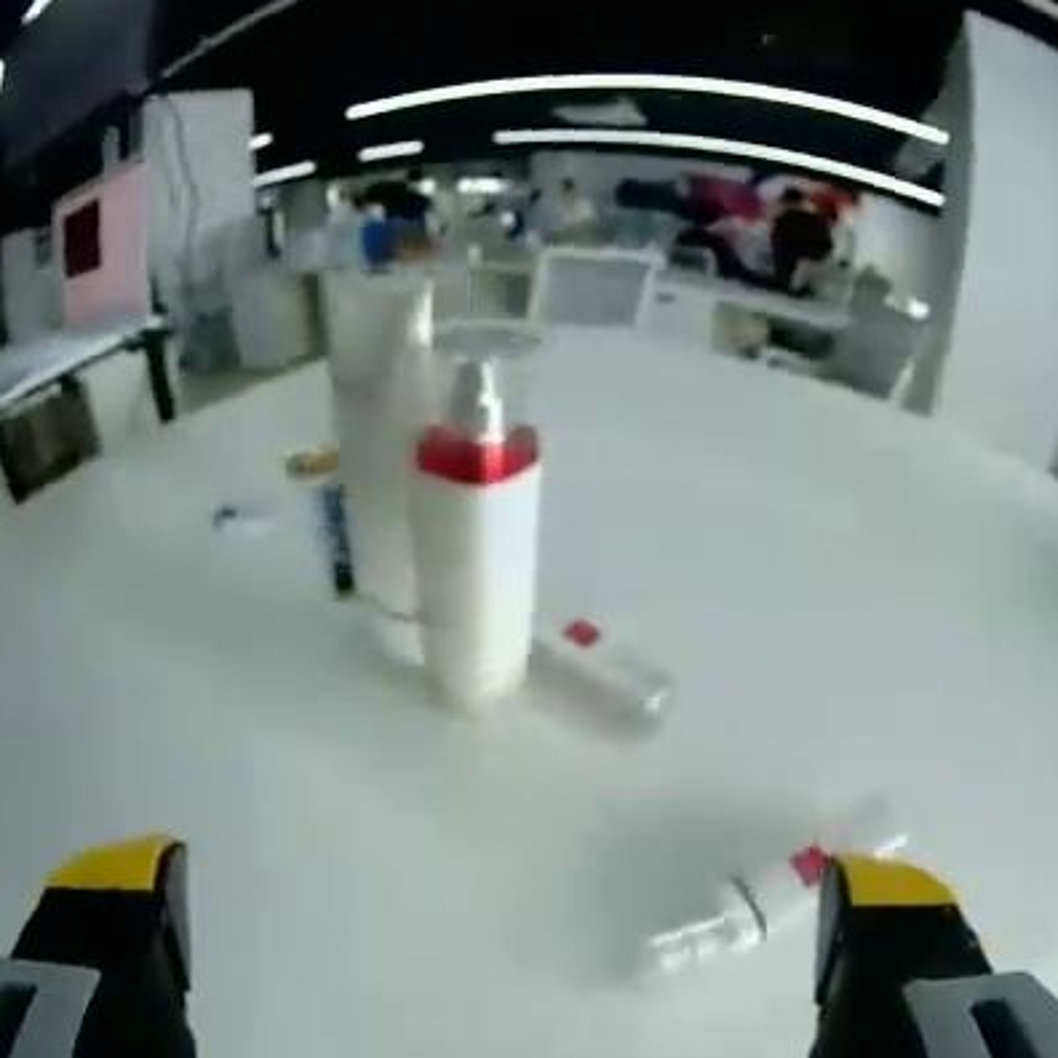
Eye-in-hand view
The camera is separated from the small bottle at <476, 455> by nineteen centimetres.
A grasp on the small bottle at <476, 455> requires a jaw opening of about five centimetres.
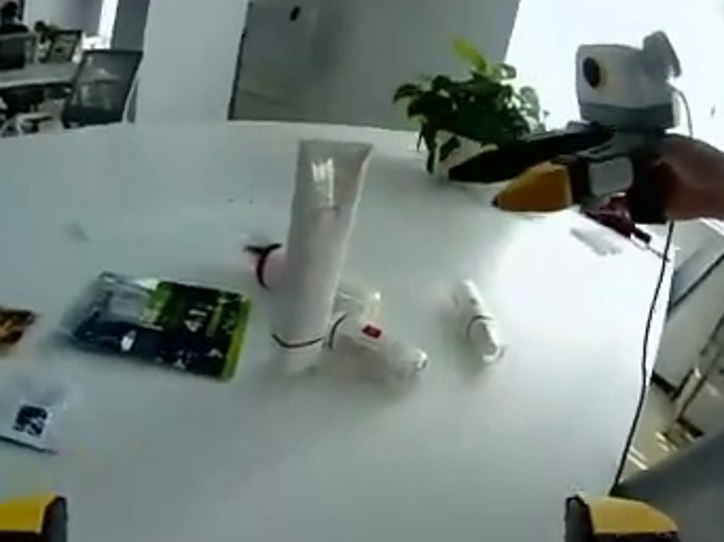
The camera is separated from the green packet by thirty-seven centimetres.
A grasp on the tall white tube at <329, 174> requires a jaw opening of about four centimetres.
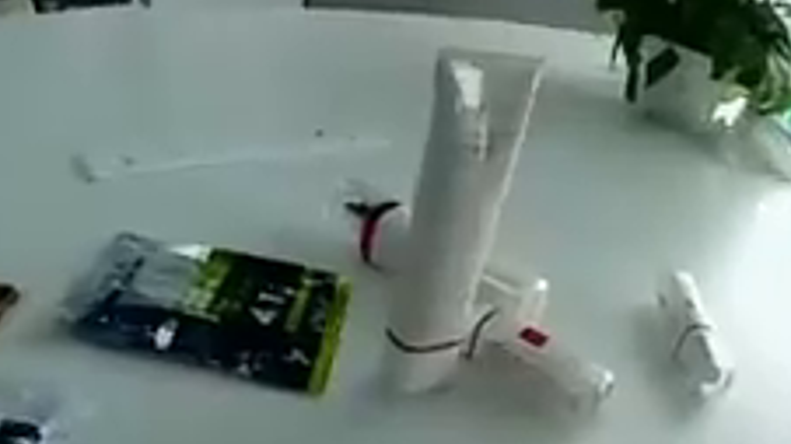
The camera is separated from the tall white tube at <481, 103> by thirty-one centimetres.
